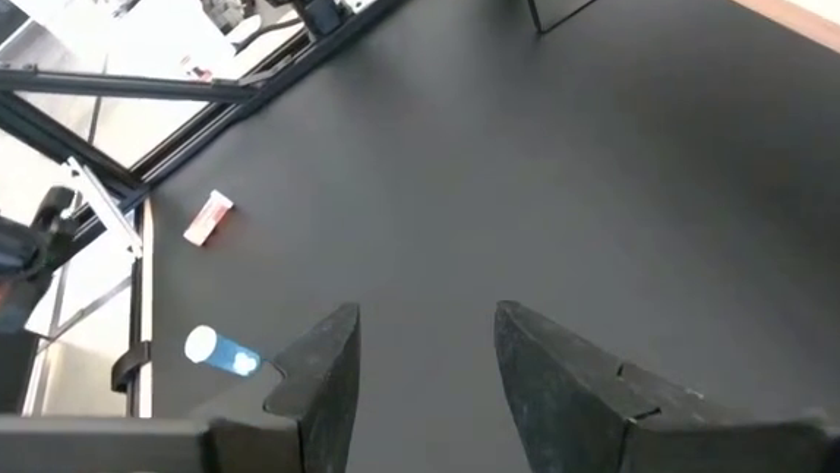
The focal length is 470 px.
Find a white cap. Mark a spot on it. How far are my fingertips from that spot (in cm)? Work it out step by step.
Where the fingertips would meet: pixel (426, 319), depth ≈ 10.9 cm
White cap: pixel (201, 339), depth ≈ 37.1 cm
Forward = object depth - fingertip depth = 37.1 - 10.9 = 26.2 cm
Right of the fingertips ≈ -15.2 cm
Down from the fingertips ≈ 6.0 cm
Distance = sqrt(forward^2 + right^2 + down^2) = sqrt(26.2^2 + (-15.2)^2 + 6.0^2) = 30.9 cm
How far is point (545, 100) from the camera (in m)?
0.398
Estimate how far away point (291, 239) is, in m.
0.471
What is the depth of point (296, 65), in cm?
60.7
